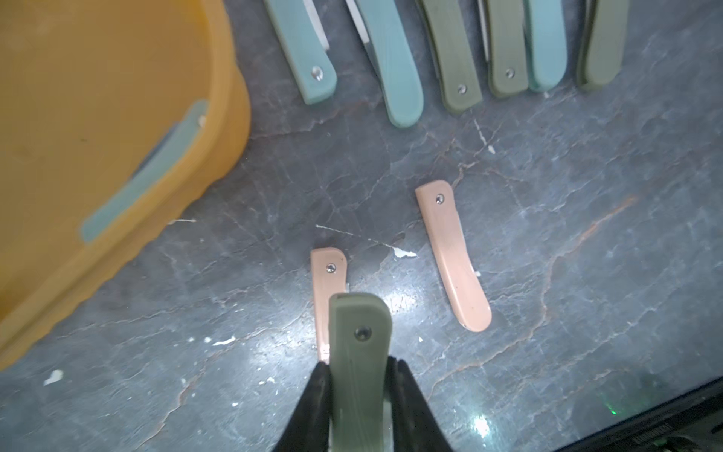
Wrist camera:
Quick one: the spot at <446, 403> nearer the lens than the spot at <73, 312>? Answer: no
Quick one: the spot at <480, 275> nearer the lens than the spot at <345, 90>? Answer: no
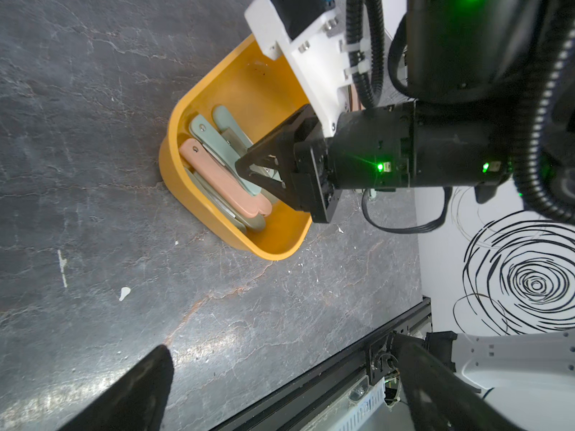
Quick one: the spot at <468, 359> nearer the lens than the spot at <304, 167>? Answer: no
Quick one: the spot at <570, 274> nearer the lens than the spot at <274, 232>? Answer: no
